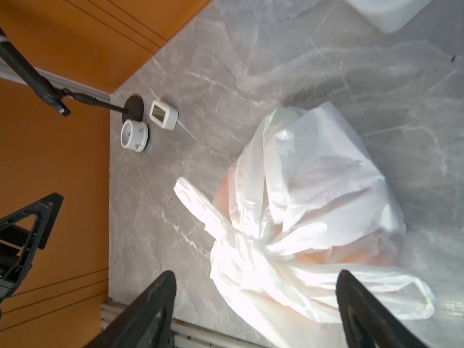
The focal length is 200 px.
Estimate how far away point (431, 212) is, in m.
0.232
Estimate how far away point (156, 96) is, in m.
0.593
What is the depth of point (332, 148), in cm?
21.1
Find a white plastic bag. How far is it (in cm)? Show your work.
Location: (311, 219)
Endpoints: (211, 271), (393, 196)
Size in the image = sqrt((393 - 211)^2 + (271 - 196)^2) = 197 px
Actual size: about 19.9 cm
Depth = focal length * actual size / size in the image = 200 * 19.9 / 197 = 20.2 cm
